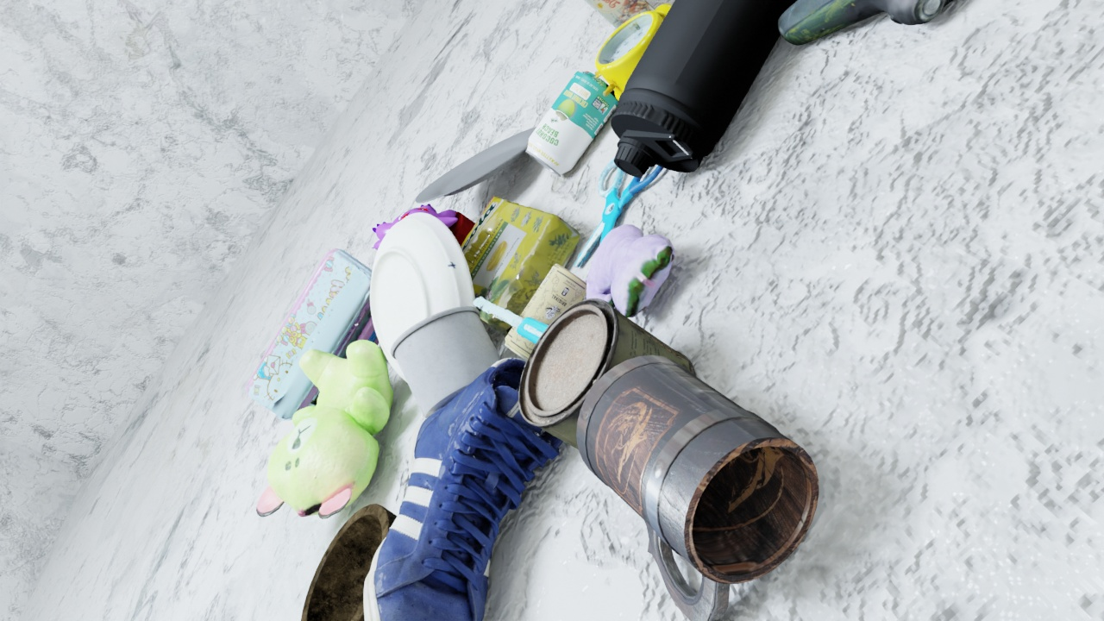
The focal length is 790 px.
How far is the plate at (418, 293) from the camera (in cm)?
78.6
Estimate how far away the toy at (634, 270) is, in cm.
59.5
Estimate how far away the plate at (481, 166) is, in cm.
94.9
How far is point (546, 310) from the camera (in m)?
0.637
